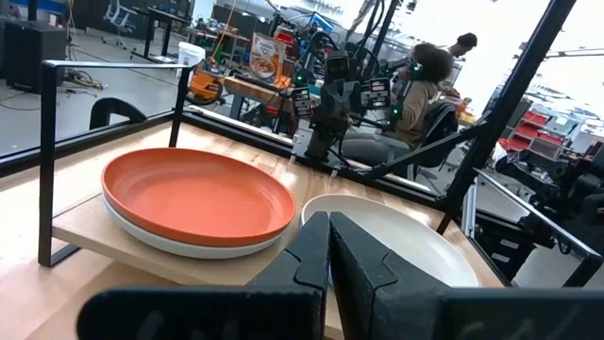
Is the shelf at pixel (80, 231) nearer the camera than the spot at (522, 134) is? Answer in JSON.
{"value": true}

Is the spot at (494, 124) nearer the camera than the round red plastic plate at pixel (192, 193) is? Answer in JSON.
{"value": false}

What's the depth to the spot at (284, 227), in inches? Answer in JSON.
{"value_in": 12.0}

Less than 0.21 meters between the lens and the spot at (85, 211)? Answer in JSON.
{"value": false}

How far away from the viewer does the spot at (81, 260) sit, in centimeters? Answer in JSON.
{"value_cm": 29.3}

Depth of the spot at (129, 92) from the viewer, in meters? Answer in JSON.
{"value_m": 3.485}

